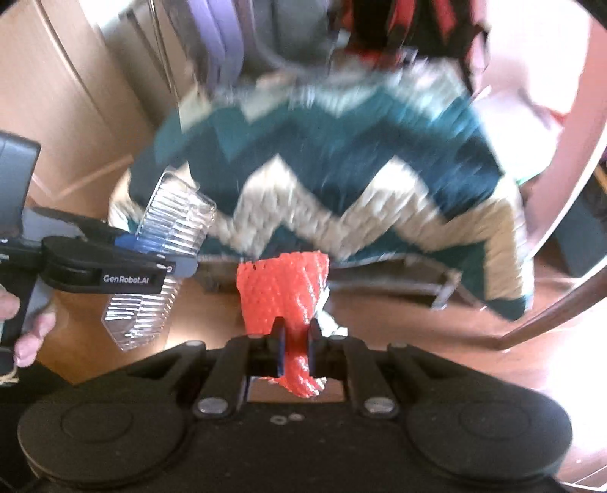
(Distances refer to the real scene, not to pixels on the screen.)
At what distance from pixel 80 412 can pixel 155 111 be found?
3.055ft

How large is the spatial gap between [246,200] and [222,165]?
71mm

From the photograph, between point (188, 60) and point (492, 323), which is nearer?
point (188, 60)

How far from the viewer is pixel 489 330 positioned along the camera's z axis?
529mm

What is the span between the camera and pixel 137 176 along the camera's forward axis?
417 mm

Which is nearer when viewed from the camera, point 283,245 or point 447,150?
point 447,150

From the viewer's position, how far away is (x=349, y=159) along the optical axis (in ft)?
1.084

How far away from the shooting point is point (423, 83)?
409mm

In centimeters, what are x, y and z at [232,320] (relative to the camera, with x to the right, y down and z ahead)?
(-16.6, 15.6, 68.2)

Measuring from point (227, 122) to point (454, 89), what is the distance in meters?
0.421

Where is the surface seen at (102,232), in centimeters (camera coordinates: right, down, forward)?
(-16.5, -2.2, 19.5)

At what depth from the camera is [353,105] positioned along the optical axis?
39.7cm

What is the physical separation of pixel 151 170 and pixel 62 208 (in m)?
1.037

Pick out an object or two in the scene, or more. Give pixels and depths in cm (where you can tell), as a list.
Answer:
- container (175, 224): 22.0 cm
- orange foam net (285, 288)

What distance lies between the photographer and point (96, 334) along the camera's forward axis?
2.504 feet

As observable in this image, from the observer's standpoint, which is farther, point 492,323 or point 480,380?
point 492,323

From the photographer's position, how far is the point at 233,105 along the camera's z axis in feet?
1.546

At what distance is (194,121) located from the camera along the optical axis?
1.567 ft
